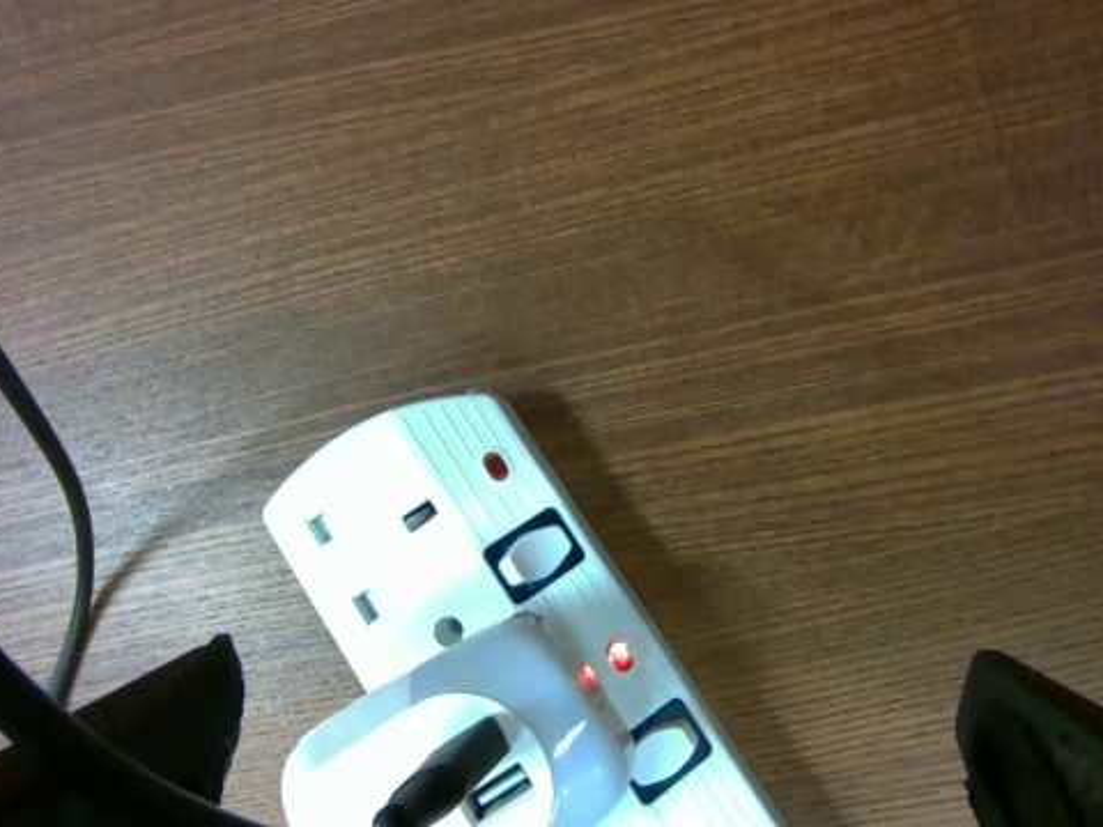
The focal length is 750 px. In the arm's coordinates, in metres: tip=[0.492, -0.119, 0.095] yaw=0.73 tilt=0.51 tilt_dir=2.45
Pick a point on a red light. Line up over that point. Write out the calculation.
Red light: pixel (621, 658)
Going straight down, the gripper lands at: (633, 584)
Error right in the picture ≈ -0.003 m
Error up in the picture ≈ -0.016 m
Picture right, in the arm's axes = (cos(yaw), sin(yaw)) = (cos(0.73), sin(0.73)) = (0.745, 0.667)
Picture up, in the arm's axes = (-sin(yaw), cos(yaw)) = (-0.667, 0.745)
Move = error right × picture right + error up × picture up = -0.003 × (0.745, 0.667) + (-0.016) × (-0.667, 0.745) = (0.008, -0.014) m
New position = tip + move = (0.492, -0.119) + (0.008, -0.014) = (0.500, -0.133) m
Length of the move = √(0.008² + (-0.014)²) = 0.016 m
Already lined up (within 0.02 m)? 0.016 < 0.02, so yes
